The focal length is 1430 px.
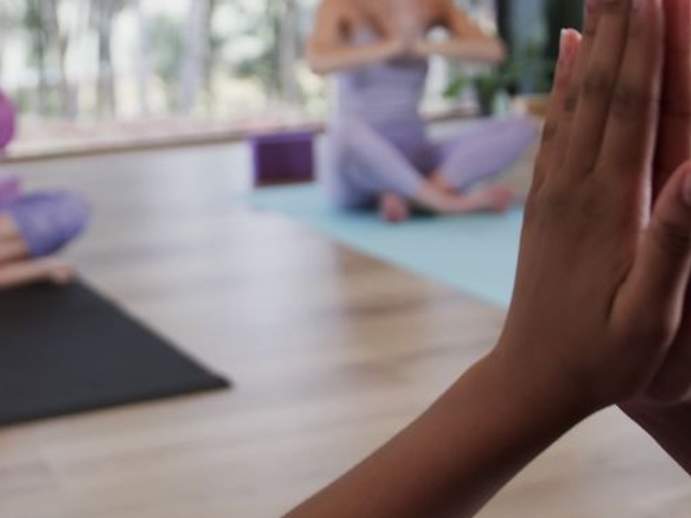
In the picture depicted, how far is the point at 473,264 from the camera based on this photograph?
3042 mm

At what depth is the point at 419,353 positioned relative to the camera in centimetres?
243

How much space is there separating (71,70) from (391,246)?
210 cm

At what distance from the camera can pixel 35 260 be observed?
9.99 feet

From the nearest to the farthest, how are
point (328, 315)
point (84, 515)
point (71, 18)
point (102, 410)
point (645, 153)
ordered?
point (645, 153)
point (84, 515)
point (102, 410)
point (328, 315)
point (71, 18)

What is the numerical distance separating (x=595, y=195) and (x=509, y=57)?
4477mm

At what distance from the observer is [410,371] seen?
233cm

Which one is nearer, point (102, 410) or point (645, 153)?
point (645, 153)

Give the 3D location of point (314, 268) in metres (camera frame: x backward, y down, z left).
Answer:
(-3.09, 0.02, 0.07)

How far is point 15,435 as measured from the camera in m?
2.08

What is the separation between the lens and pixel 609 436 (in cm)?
202

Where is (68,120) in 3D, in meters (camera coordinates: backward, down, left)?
(-5.01, -0.49, 0.98)

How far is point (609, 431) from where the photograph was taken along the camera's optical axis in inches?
80.2

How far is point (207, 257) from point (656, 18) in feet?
8.70

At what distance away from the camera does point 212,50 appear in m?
5.16

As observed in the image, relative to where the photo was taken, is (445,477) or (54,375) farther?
(54,375)

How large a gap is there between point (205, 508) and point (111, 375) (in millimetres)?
567

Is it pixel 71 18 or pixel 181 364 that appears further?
pixel 71 18

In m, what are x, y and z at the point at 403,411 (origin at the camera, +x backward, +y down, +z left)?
(-2.15, 0.23, -0.09)

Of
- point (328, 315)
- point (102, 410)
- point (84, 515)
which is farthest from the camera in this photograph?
point (328, 315)

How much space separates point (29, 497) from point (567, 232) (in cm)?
133

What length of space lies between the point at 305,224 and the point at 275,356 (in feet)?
3.67

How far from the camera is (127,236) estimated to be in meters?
3.48
